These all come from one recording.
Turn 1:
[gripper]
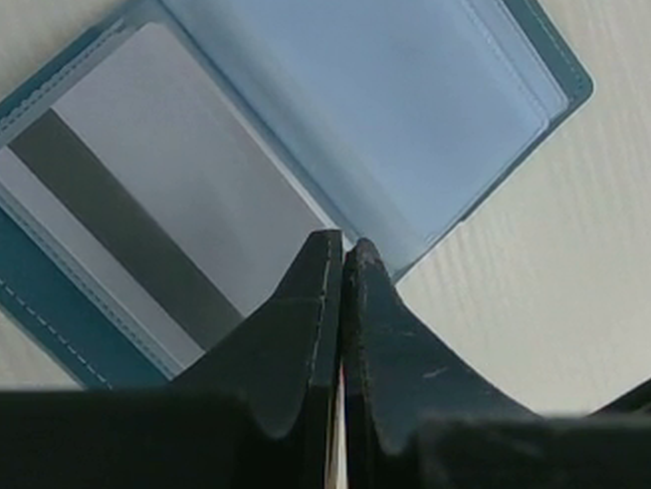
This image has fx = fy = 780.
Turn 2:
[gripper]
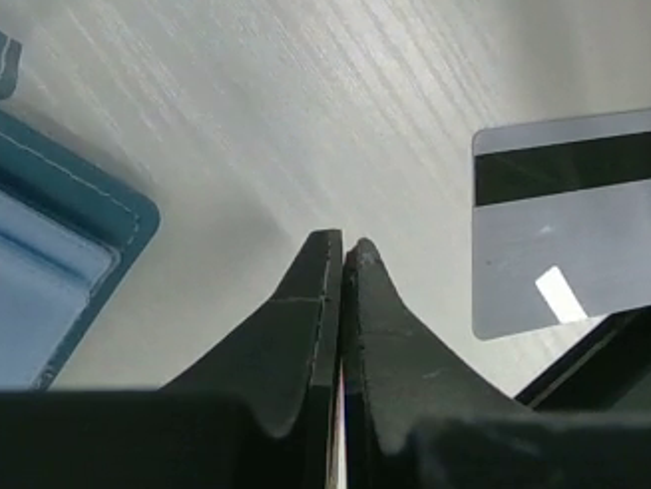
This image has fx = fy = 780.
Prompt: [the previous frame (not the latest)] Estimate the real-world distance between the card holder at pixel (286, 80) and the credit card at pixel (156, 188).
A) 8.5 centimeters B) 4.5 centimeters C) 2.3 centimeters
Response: B

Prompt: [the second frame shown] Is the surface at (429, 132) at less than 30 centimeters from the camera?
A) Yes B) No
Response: A

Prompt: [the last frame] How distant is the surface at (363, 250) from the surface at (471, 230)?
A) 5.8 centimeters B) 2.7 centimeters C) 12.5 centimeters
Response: A

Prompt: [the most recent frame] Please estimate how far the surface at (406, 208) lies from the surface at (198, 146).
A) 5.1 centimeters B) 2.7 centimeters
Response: A

